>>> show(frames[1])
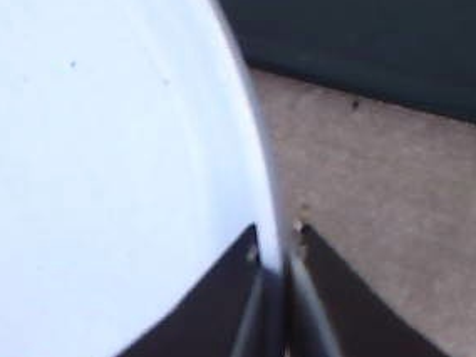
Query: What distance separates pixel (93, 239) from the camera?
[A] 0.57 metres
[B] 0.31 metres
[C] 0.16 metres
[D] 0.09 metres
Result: C
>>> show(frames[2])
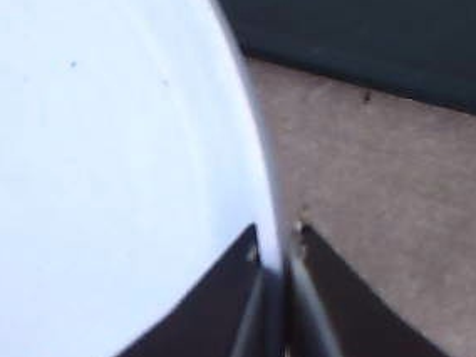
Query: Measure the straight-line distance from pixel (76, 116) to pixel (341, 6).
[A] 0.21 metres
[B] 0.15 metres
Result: A
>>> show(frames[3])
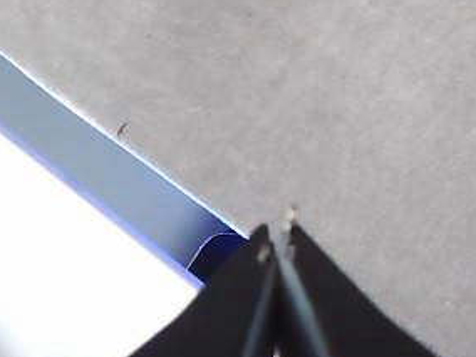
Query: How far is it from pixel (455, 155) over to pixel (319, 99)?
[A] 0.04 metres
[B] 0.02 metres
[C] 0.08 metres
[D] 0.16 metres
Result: C
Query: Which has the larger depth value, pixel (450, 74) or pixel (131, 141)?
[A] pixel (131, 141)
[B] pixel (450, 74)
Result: A
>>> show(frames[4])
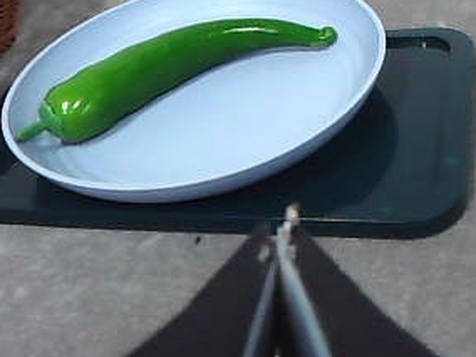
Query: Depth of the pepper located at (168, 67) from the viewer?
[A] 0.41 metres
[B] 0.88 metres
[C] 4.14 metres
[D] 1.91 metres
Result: A
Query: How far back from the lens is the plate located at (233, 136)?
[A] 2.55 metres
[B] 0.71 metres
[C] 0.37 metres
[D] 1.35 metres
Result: C
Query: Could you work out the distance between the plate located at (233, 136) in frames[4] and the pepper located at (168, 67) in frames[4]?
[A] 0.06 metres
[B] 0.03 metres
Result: A
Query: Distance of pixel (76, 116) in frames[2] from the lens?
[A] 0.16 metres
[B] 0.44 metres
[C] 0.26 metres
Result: A
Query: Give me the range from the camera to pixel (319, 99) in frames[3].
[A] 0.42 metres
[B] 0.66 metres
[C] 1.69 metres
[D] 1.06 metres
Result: A
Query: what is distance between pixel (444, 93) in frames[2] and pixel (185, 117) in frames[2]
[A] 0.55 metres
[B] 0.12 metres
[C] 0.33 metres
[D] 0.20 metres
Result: D
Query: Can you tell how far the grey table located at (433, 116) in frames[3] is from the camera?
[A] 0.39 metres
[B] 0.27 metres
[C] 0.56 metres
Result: A
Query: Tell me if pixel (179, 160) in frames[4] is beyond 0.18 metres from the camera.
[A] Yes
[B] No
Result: A
